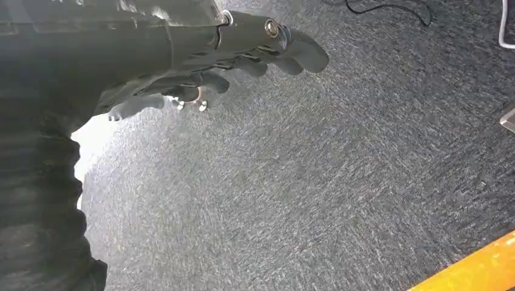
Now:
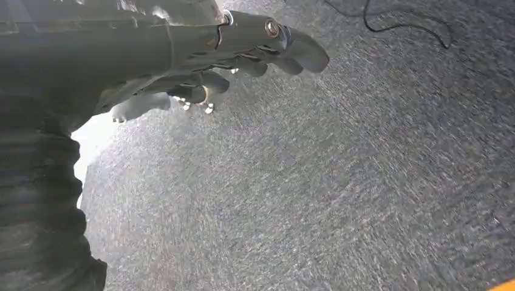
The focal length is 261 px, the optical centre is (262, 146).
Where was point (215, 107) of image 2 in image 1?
[209, 104]
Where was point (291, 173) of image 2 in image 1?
[287, 159]
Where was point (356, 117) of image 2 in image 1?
[346, 100]
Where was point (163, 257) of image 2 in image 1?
[166, 255]
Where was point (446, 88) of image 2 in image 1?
[429, 64]
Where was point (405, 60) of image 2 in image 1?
[389, 41]
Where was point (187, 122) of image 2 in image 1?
[182, 122]
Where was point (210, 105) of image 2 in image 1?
[203, 103]
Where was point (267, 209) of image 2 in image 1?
[266, 197]
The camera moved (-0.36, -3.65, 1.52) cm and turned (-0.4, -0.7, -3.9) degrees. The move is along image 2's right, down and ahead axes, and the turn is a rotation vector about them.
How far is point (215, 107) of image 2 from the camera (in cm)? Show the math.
In image 1: (209, 104)
Lens distortion: small
With the camera's turn undone = (209, 104) rotated by (0.4, 0.7, 3.9) degrees = (215, 99)
Shift in y = 99 − 107 = -8 px, too small to triangulate
Depth ≈ 109.3 cm
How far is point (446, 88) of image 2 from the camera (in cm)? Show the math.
In image 1: (429, 64)
Lens distortion: small
With the camera's turn undone = (429, 64) rotated by (0.4, 0.7, 3.9) degrees = (439, 73)
Shift in y = 73 − 88 = -15 px
Pixels from centre = 73 − 146 = -73 px
Depth = (focal length × move down − pixels from centre × move ahead) / shift = (261 × (-3.65) − (-73) × 1.52) / (-15) = (-952.65 − (-110.96)) / (-15) = -841.69 / (-15) = 56.1 cm
